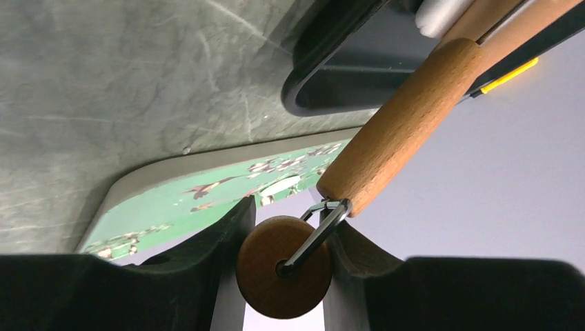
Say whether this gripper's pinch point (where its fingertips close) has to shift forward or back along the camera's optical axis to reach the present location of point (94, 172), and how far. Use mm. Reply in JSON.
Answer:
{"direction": "forward", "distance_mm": 27}

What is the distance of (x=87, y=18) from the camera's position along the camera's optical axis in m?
0.08

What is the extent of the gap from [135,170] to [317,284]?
0.507 ft

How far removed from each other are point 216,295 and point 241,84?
11.0 centimetres

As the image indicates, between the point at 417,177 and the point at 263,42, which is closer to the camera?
the point at 263,42

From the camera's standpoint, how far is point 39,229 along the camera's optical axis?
22.5 cm

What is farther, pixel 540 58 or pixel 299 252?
pixel 540 58

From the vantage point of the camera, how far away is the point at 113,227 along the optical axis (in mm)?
303

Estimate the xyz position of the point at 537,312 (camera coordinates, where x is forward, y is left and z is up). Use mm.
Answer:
(29, -24, -15)

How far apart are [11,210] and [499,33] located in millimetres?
276

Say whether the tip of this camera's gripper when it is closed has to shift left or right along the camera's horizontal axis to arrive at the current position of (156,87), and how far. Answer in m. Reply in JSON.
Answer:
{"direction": "left", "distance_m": 0.055}

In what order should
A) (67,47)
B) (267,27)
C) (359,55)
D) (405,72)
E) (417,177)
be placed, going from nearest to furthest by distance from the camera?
(67,47) < (267,27) < (359,55) < (405,72) < (417,177)

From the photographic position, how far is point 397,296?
0.04m

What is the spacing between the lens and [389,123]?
0.12 metres

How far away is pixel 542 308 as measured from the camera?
0.098 ft

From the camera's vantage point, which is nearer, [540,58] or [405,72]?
[405,72]

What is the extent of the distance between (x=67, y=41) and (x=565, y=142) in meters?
0.59

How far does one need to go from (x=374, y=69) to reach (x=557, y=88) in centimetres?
40.2

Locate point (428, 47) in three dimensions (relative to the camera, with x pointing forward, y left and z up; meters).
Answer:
(0.227, -0.100, 0.089)

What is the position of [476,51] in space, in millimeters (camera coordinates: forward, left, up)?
(131, -79, 50)

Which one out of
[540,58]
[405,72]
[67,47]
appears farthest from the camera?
[540,58]

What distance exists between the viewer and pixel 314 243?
9.5 centimetres

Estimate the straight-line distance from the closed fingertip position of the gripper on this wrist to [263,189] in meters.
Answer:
0.36

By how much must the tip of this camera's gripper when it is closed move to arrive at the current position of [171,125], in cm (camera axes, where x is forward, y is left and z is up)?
(1.5, 6.4, 4.0)

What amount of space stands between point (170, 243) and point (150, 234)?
13.2cm

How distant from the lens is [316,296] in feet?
0.31

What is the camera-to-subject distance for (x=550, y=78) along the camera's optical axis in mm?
445
